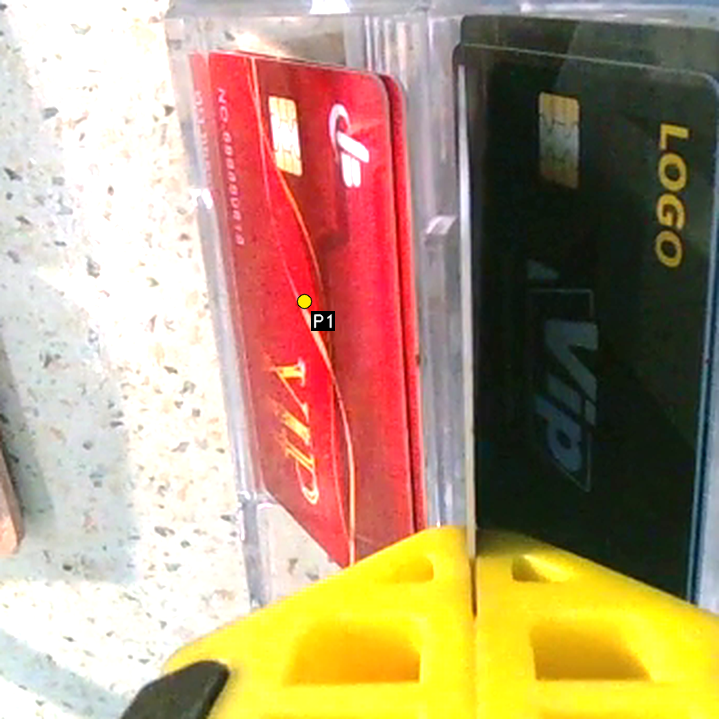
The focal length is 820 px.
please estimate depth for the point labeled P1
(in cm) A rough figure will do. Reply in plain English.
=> It's 12 cm away.
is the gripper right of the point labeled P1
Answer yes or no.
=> yes
